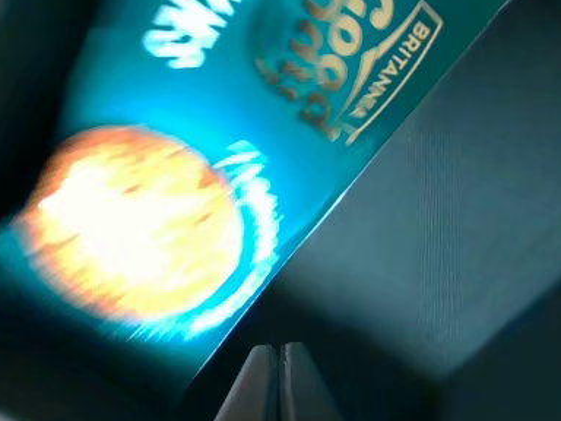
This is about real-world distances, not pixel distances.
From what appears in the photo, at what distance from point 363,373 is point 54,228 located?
0.142 metres

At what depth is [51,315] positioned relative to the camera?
16.4 cm

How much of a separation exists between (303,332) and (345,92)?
0.110 metres

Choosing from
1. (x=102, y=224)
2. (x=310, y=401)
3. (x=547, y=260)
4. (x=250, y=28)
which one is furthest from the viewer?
(x=547, y=260)

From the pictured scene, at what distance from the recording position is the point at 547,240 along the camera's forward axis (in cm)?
18.2

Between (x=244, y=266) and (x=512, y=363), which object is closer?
(x=244, y=266)

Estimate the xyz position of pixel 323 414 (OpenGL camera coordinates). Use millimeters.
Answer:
(6, -29, -68)

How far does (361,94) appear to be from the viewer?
135 mm

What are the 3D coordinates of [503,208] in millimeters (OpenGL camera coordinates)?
(83, 1, -177)

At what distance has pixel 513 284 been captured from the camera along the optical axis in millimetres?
190

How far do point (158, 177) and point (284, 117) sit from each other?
4.3cm

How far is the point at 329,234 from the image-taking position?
0.604ft

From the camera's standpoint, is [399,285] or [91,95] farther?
[399,285]

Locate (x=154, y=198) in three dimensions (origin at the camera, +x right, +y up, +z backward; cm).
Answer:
(-3.9, 0.4, -14.8)

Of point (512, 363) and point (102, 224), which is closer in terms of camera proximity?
point (102, 224)

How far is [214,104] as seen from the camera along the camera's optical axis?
138 mm

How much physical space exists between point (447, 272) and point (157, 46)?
13.6 centimetres

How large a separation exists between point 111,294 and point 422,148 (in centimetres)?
11.9

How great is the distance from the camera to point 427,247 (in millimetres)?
185

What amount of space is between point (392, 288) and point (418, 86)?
8.9 cm

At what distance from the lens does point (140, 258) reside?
15.5cm

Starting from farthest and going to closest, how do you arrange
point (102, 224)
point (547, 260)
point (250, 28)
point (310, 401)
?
1. point (547, 260)
2. point (102, 224)
3. point (250, 28)
4. point (310, 401)

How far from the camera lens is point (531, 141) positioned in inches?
6.53
